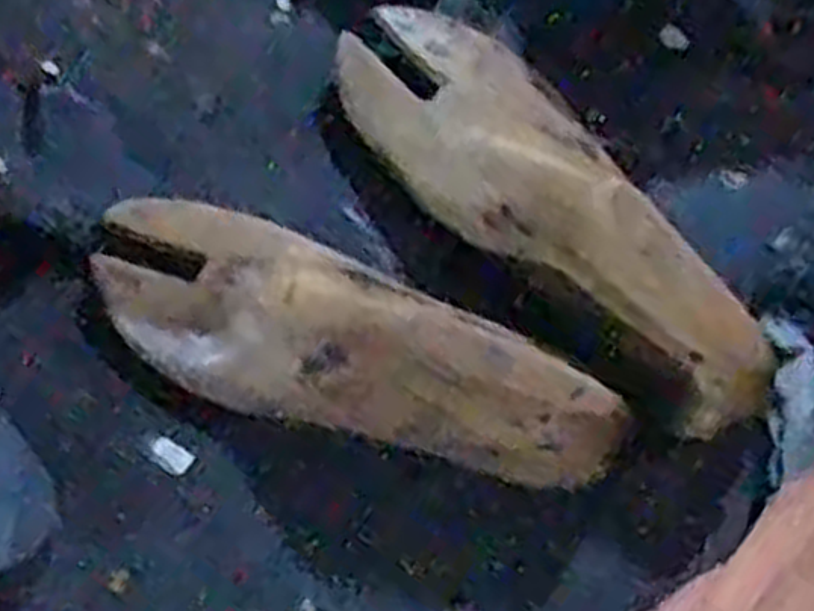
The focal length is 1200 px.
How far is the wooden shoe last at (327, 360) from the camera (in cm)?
50.1
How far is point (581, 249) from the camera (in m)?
0.472
